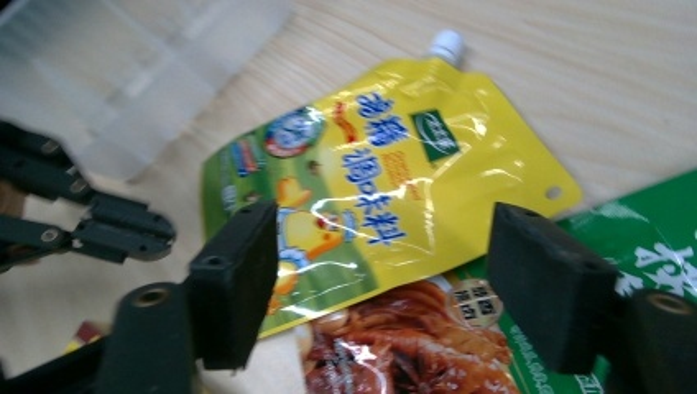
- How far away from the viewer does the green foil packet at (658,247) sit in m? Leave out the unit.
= 0.153
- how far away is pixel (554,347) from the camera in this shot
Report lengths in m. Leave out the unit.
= 0.073
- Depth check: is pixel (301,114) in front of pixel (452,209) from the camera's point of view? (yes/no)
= no
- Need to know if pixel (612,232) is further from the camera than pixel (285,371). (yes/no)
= no
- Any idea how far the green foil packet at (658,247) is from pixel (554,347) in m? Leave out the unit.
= 0.121
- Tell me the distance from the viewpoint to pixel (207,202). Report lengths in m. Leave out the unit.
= 0.238
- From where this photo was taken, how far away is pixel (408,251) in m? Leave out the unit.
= 0.182
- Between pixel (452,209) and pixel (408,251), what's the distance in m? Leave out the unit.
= 0.032
